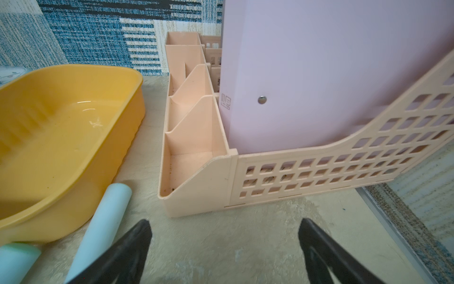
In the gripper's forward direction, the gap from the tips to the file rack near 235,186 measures 6.0 centimetres.
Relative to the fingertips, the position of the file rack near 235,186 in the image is higher.
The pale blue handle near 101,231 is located 12.5 centimetres from the end effector's fingertips.
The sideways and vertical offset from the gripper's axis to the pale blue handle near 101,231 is 11.2 centimetres to the left and 4.5 centimetres down.
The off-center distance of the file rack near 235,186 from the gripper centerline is 1.0 centimetres to the right.
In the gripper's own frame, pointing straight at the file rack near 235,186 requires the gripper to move down.
